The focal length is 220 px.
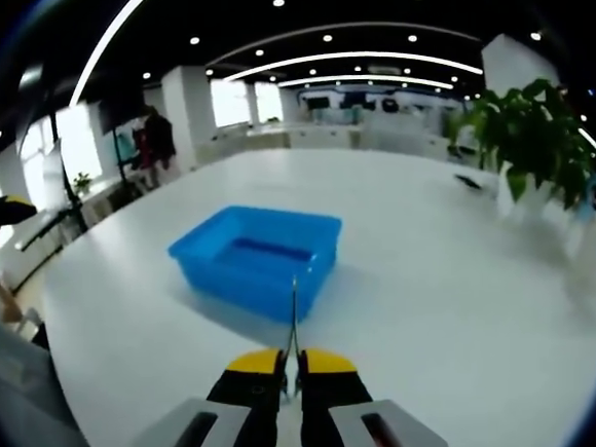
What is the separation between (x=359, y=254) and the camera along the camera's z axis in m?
0.270

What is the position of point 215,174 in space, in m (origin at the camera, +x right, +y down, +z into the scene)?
(-0.307, -0.190, 0.764)

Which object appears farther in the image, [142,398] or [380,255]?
[380,255]

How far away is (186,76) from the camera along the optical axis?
2.710m

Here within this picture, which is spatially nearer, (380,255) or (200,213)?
(380,255)

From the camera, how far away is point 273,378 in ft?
0.216

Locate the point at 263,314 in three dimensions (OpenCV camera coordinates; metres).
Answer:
(-0.033, 0.088, 0.195)

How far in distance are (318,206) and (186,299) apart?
28.2cm

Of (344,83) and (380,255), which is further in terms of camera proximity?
(344,83)

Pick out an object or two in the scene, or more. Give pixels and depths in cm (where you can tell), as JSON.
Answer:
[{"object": "tweezers", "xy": [294, 309]}, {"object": "container", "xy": [258, 252], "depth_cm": 28.5}]

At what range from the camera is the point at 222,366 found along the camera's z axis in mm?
146

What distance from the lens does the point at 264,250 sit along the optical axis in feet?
0.938

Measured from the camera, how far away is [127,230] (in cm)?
41.4

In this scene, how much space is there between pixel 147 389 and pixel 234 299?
0.432 ft

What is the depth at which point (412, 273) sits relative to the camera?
227 millimetres

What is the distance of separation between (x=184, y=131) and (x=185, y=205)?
343.6 cm

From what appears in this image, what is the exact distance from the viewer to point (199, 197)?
53.4 cm

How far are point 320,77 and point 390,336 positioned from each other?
5807mm
